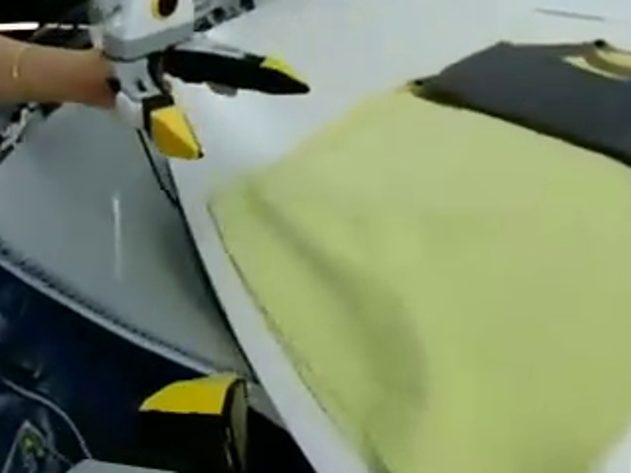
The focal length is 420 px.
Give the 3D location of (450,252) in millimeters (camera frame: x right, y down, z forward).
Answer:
(75, 10, 226)

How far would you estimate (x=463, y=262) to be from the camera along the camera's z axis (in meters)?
0.216

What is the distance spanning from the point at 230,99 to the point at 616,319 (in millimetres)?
618

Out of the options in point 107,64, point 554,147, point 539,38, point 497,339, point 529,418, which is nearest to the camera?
point 529,418

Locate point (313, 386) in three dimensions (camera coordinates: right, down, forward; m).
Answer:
(-0.004, 0.076, 0.206)

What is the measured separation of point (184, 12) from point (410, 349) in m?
0.309

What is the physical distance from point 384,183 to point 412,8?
61.2cm

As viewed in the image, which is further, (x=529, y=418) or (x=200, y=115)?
(x=200, y=115)

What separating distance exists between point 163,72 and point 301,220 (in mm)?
176

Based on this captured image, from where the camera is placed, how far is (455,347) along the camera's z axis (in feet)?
0.601

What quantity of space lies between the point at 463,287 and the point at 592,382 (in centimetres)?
8.3

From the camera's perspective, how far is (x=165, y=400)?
0.318 ft

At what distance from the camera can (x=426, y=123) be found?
33.9 centimetres

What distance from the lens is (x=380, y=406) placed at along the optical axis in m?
0.181

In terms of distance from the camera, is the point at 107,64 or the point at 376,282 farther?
the point at 107,64

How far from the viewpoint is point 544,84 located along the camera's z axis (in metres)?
0.319

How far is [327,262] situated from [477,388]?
128 millimetres

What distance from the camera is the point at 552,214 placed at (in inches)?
8.24

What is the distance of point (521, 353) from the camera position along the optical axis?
6.46 inches

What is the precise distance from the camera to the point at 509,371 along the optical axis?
0.162 meters

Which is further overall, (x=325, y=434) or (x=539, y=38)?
(x=539, y=38)

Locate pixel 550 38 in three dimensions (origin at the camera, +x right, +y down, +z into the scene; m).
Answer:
(0.284, -0.249, 0.420)

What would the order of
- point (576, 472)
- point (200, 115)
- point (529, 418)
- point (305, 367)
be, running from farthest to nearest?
point (200, 115)
point (305, 367)
point (529, 418)
point (576, 472)
